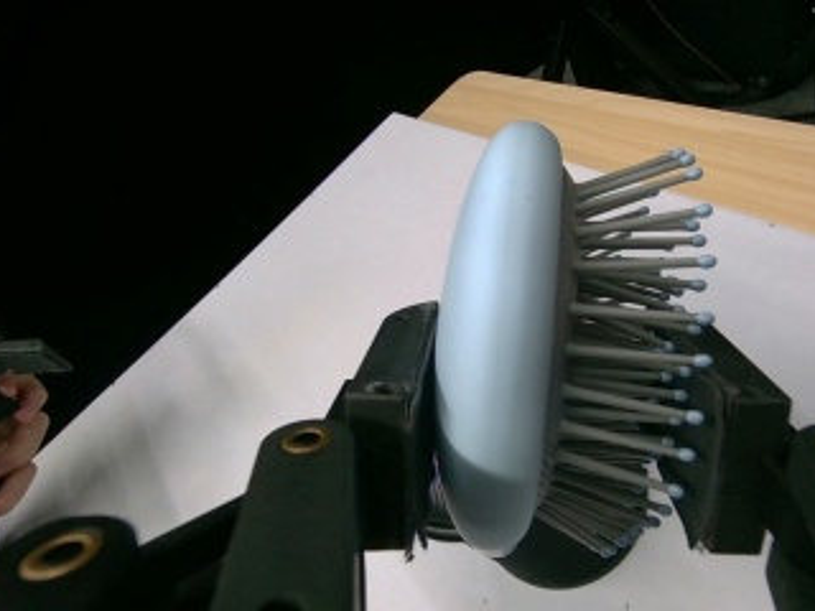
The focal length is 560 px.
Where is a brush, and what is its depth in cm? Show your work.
Pixel: (566, 393)
Endpoints: (435, 341), (693, 373)
Span in pixels = √((693 - 435)² + (373 - 341)²) = 260 px
Real span ≈ 3.9 cm
Depth = focal length · real span / span in pixels = 560 · 3.9 / 260 = 8.4 cm
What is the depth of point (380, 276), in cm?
42.6
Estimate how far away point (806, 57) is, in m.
1.21
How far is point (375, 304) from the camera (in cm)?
41.0
